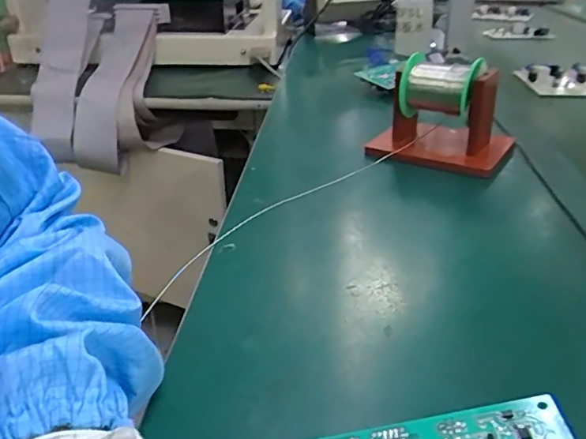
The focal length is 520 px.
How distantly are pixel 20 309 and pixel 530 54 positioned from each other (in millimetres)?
1308

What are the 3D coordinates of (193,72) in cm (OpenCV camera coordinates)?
(-22.9, -33.8, 119.3)

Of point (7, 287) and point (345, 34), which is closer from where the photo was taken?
point (7, 287)

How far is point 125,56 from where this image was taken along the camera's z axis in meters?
1.14

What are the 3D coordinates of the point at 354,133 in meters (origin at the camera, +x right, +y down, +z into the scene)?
(0.139, -0.192, 1.164)

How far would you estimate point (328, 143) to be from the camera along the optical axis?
4.143 feet

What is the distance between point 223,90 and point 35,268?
0.87 m

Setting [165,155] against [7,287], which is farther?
[165,155]

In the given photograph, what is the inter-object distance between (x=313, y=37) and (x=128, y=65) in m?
0.47

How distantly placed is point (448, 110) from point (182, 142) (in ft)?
2.44

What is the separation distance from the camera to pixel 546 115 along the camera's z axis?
79.9 centimetres

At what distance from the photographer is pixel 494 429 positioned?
0.22 m

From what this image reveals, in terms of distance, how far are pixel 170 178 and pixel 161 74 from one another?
0.870 feet

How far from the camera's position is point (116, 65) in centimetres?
113.6

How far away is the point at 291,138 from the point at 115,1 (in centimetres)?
53.0

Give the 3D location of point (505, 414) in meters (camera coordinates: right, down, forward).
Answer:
(0.091, 0.084, 0.223)

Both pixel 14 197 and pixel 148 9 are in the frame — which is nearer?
pixel 14 197

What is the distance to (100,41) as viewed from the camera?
118.0cm

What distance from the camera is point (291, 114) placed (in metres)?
1.39

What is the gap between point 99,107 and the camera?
3.749ft

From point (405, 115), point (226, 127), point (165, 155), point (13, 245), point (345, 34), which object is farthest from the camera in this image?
point (345, 34)

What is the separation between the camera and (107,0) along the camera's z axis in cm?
120.4

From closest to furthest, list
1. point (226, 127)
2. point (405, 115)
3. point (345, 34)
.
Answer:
point (405, 115)
point (226, 127)
point (345, 34)
